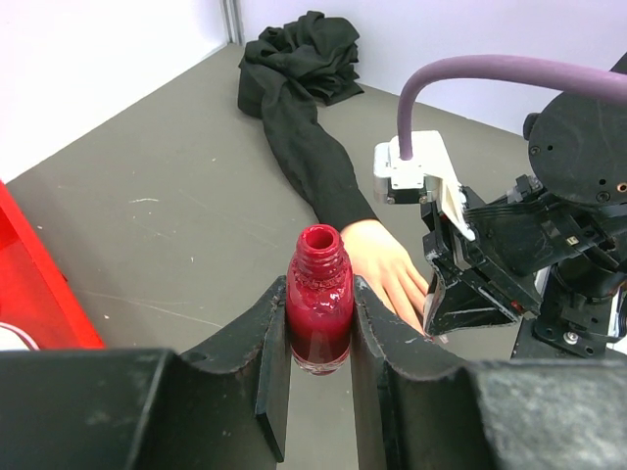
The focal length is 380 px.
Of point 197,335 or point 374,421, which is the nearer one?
point 374,421

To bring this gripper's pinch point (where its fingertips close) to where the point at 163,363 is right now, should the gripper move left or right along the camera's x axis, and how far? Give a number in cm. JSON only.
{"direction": "left", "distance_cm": 1.6}

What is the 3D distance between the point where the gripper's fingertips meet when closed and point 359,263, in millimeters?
287

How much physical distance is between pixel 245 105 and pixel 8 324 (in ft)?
1.473

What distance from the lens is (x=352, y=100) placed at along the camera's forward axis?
69.8 cm

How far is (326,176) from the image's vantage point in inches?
19.79

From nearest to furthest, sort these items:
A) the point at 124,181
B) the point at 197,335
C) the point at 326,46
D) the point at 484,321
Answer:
the point at 484,321 < the point at 197,335 < the point at 124,181 < the point at 326,46

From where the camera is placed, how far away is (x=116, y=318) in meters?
0.426

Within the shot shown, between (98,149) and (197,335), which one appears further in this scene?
(98,149)

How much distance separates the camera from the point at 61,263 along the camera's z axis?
472 millimetres

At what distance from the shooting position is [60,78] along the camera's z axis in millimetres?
589

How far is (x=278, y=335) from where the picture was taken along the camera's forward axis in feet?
0.316

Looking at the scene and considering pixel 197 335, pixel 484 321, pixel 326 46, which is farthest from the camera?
pixel 326 46

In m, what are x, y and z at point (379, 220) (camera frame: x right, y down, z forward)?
(0.075, -0.018, 0.474)

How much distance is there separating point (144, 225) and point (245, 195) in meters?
0.141

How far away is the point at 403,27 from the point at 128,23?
0.471 meters

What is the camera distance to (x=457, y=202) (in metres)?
0.241

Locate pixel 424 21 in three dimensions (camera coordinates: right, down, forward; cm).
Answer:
(17.6, -35.6, 63.0)

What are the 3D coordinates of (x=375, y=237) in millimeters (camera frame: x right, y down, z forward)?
(67, 2, 447)

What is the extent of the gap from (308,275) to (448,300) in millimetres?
225

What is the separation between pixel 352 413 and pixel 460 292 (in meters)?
0.169

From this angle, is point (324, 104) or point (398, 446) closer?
point (398, 446)

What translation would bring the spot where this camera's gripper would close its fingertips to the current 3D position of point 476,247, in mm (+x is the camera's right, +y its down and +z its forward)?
(97, -12, 87)

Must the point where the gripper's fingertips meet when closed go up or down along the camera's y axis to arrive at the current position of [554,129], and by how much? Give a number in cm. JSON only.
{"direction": "up", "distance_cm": 6.7}

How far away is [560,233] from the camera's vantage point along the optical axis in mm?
228

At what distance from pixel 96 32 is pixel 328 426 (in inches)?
26.54

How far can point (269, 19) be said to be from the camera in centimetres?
79.3
